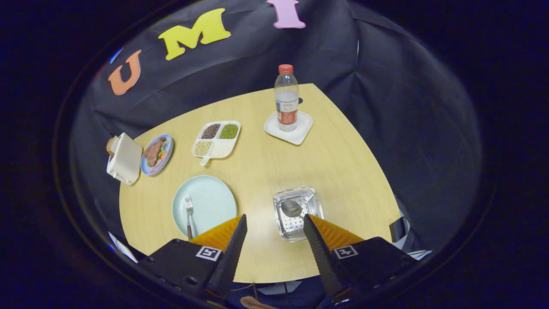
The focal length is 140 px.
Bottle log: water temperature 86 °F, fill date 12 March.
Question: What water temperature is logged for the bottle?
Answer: 86 °F

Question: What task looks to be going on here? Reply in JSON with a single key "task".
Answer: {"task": "handling or arranging tableware and food items on a table"}

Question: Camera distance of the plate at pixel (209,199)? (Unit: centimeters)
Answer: roughly 32.0cm

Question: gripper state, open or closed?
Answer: Open

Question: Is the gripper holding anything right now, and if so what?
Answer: Nothing that I can see

